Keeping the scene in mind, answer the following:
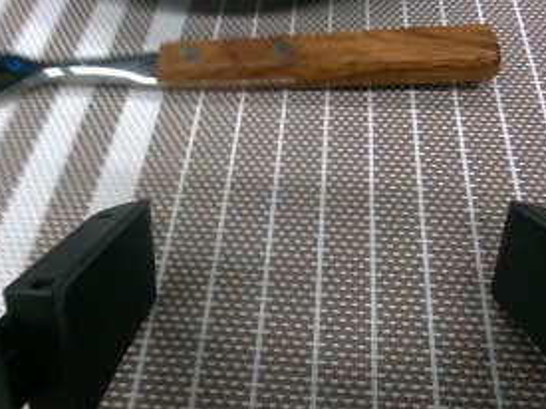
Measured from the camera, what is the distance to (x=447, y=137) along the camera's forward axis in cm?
12.1

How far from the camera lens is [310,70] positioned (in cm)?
12.5

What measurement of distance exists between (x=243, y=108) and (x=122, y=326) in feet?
0.247

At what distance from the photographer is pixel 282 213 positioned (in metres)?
0.112

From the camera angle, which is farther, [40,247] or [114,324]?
[40,247]

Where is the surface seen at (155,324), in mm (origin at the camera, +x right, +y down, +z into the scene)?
(-27, 28, 100)

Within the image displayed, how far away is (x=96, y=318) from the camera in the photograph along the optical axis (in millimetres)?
68

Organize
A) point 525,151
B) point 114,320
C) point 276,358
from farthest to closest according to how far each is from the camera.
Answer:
point 525,151
point 276,358
point 114,320

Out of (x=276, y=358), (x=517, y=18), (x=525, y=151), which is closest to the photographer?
(x=276, y=358)

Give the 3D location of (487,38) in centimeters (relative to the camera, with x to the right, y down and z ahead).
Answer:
(6.2, -4.8, 12.2)

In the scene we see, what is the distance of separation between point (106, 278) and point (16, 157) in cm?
7.6

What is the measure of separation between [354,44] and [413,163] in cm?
3.9

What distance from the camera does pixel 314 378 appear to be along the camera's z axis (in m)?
0.092

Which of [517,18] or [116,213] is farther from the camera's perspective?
[517,18]

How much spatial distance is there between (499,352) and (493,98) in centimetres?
7.4

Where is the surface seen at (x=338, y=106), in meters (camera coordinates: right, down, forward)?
(0.020, -0.029, 0.128)

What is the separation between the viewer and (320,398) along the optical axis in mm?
90

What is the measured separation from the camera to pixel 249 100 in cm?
13.1

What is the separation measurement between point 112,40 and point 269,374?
11.9 centimetres

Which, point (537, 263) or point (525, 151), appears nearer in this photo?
point (537, 263)

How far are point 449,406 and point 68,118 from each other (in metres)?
0.127

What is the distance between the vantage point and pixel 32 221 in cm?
11.4

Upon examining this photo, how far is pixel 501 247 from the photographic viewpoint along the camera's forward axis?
8.5 centimetres
